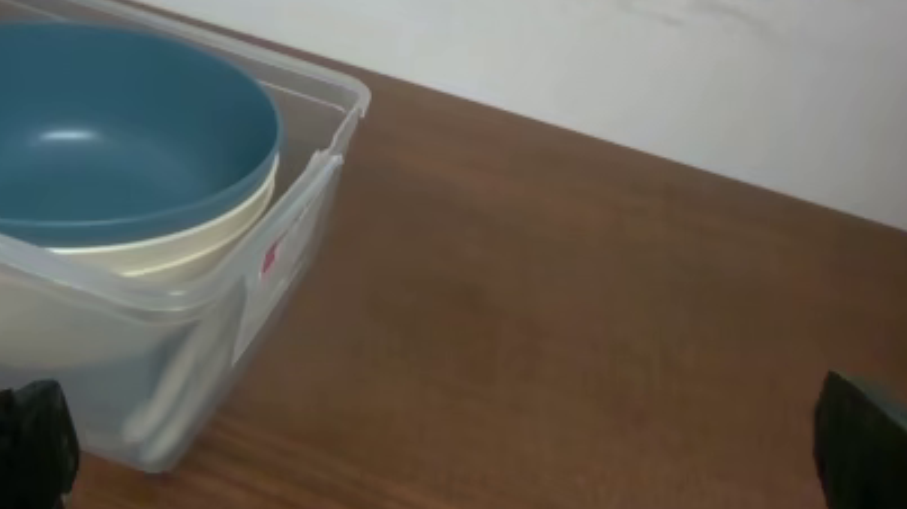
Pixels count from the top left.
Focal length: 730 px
**Question:** In gripper-forward terms, how far away is the container at column 174, row 332 from the tips? Tell me briefly.
**Answer:** That'd be 10.9 centimeters.

**Question:** side-to-side offset of the container at column 174, row 332 from fingertips
Tell me briefly.
**Answer:** It's 7.8 centimeters to the left.

